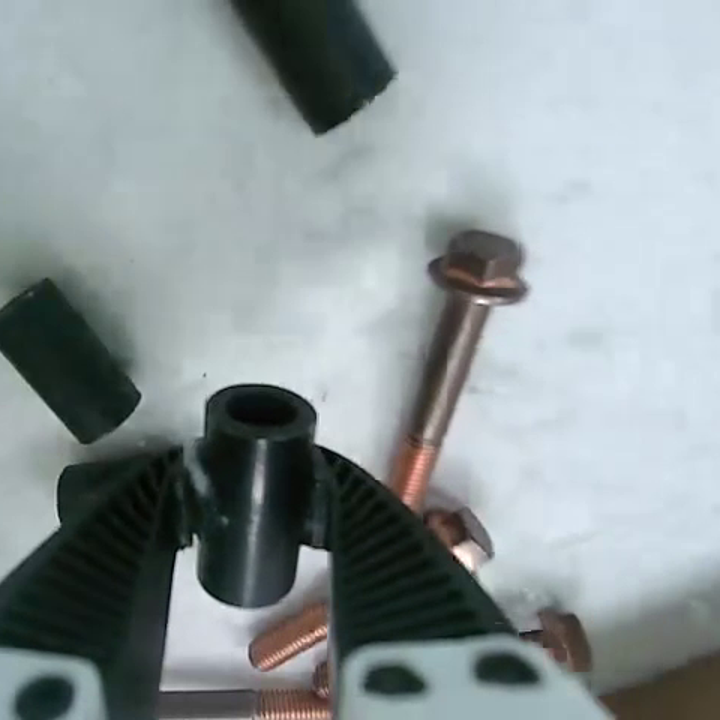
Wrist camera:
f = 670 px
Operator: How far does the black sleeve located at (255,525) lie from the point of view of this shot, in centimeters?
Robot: About 11.9 cm
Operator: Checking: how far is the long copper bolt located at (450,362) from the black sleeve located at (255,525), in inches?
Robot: About 2.3 in
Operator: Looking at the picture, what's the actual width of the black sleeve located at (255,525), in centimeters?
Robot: About 2.2 cm
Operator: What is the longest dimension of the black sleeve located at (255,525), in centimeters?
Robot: About 4.2 cm
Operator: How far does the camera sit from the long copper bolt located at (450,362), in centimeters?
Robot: About 14.6 cm
